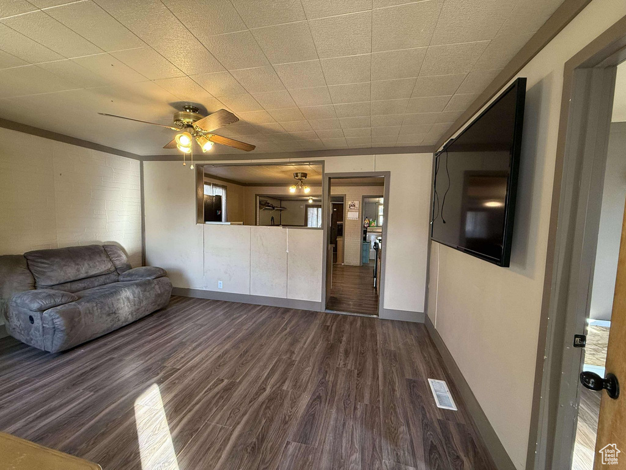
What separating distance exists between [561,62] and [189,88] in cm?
242

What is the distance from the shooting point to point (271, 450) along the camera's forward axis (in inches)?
59.6

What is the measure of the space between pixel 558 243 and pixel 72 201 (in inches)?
204

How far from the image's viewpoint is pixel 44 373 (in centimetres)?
218

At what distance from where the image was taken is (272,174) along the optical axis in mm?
5676

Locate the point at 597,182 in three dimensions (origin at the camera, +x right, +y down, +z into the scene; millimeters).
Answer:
(1208, -224, 998)

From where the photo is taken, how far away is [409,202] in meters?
3.47

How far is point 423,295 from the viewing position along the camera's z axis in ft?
11.5

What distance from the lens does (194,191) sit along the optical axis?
13.8 feet

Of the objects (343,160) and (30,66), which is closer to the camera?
(30,66)

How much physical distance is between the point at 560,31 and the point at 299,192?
6910 millimetres

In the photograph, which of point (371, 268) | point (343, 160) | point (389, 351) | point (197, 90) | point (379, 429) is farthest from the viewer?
point (371, 268)

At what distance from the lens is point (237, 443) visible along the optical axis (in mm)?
1556

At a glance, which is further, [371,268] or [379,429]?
[371,268]

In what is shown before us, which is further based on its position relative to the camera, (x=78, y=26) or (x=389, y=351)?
(x=389, y=351)

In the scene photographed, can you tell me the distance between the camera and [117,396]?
1.93 m

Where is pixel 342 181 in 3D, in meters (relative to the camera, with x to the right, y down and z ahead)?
(0.75, -1.38, 6.07)

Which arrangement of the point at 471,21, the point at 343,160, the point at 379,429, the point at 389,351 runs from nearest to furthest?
the point at 471,21 → the point at 379,429 → the point at 389,351 → the point at 343,160

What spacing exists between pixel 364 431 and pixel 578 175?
76.3 inches

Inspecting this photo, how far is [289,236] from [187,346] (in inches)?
80.5

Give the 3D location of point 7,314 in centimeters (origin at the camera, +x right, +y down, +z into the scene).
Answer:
(-333, 86, 256)

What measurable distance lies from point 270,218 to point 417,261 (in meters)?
6.34

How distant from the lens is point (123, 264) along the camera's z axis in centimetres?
376
